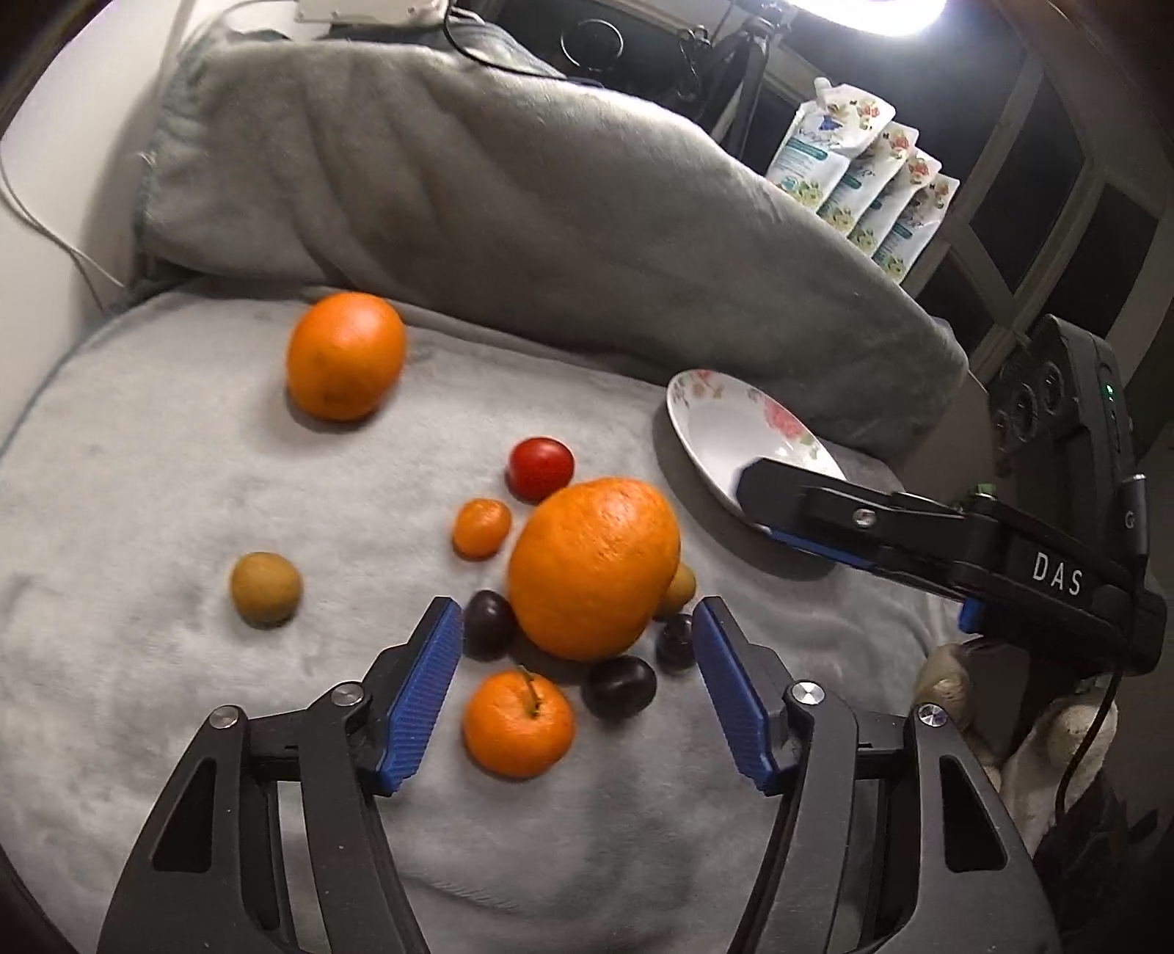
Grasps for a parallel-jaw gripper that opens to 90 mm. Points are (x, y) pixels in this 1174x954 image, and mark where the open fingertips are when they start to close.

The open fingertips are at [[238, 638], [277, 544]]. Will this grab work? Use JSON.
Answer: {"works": true}

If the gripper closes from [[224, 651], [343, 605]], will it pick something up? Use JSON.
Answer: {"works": false, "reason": "slips"}

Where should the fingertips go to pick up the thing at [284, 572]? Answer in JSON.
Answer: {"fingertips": [[211, 616], [326, 569]]}

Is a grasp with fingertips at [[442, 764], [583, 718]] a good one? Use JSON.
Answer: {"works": true}

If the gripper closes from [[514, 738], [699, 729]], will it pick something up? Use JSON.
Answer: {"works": false, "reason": "finger_hits_object"}

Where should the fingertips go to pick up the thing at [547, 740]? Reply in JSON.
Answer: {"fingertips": [[459, 667], [566, 790]]}

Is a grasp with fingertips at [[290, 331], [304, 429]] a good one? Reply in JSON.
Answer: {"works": false, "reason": "slips"}

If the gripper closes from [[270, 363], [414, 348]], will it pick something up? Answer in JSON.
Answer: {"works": true}

